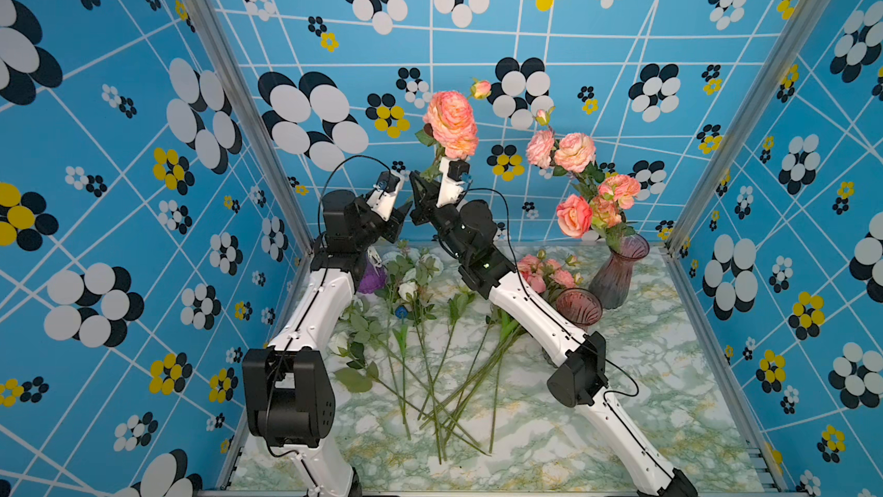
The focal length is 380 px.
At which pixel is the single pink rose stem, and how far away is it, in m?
(575, 215), 0.683 m
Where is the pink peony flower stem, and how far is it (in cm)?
(570, 154), 74.9 cm
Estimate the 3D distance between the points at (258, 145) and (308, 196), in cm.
19.9
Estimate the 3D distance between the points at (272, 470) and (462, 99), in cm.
82.7
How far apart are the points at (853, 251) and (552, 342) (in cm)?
57.2
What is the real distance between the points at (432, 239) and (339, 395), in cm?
56.5
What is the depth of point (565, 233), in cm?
70.5
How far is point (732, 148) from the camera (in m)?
0.967
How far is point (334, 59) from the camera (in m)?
0.843
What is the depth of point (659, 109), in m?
0.935
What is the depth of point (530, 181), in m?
1.098
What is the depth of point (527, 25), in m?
0.799
